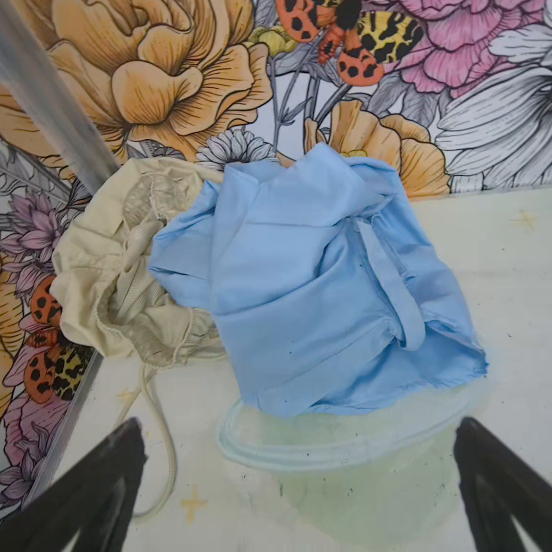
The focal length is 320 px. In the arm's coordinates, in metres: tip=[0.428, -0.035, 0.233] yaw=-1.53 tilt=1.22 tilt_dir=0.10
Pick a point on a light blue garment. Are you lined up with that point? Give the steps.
Light blue garment: at (314, 290)
Where the gripper would land if it went straight down: (348, 523)
Gap right in the picture ≈ -0.007 m
Gap up in the picture ≈ 0.138 m
Picture right, in the arm's axes = (cos(yaw), sin(yaw)) = (cos(-1.53), sin(-1.53)) = (0.041, -0.999)
Picture up, in the arm's axes = (-sin(yaw), cos(yaw)) = (0.999, 0.041)
Move = gap right * picture right + gap up * picture up = -0.007 * (0.041, -0.999) + 0.138 * (0.999, 0.041) = (0.138, 0.013) m
Goal = tip + move = (0.428, -0.035) + (0.138, 0.013) = (0.566, -0.022) m
Length of the move = sqrt(0.138^2 + 0.013^2) = 0.139 m
Lined up (within 0.02 m)? 0.139 >= 0.02, so no
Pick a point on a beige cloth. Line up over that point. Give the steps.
Beige cloth: at (113, 280)
Where the gripper would land if it went straight down: (348, 523)
Gap right in the picture ≈ -0.242 m
Gap up in the picture ≈ 0.208 m
Picture right, in the arm's axes = (cos(yaw), sin(yaw)) = (cos(-1.53), sin(-1.53)) = (0.041, -0.999)
Picture up, in the arm's axes = (-sin(yaw), cos(yaw)) = (0.999, 0.041)
Move = gap right * picture right + gap up * picture up = -0.242 * (0.041, -0.999) + 0.208 * (0.999, 0.041) = (0.198, 0.250) m
Goal = tip + move = (0.428, -0.035) + (0.198, 0.250) = (0.626, 0.215) m
Length of the move = sqrt(0.198^2 + 0.250^2) = 0.319 m
Lined up to begin with (within 0.02 m)? 0.319 >= 0.02, so no
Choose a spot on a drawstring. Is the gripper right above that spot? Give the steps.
Drawstring: at (173, 466)
Where the gripper would land if it went straight down: (348, 523)
Gap right in the picture ≈ -0.159 m
Gap up in the picture ≈ 0.044 m
Picture right, in the arm's axes = (cos(yaw), sin(yaw)) = (cos(-1.53), sin(-1.53)) = (0.041, -0.999)
Picture up, in the arm's axes = (-sin(yaw), cos(yaw)) = (0.999, 0.041)
Move = gap right * picture right + gap up * picture up = -0.159 * (0.041, -0.999) + 0.044 * (0.999, 0.041) = (0.037, 0.161) m
Goal = tip + move = (0.428, -0.035) + (0.037, 0.161) = (0.465, 0.126) m
Length of the move = sqrt(0.037^2 + 0.161^2) = 0.165 m
Lined up (within 0.02 m)? 0.165 >= 0.02, so no
